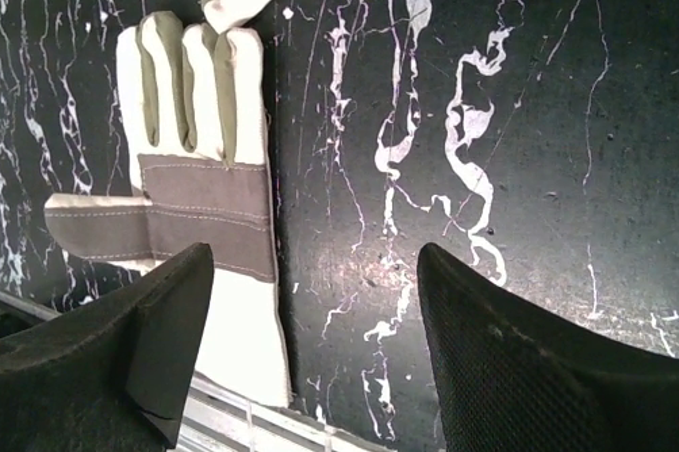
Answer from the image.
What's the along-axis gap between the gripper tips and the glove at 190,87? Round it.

~19 cm.

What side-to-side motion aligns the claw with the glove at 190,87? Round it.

8 cm left.

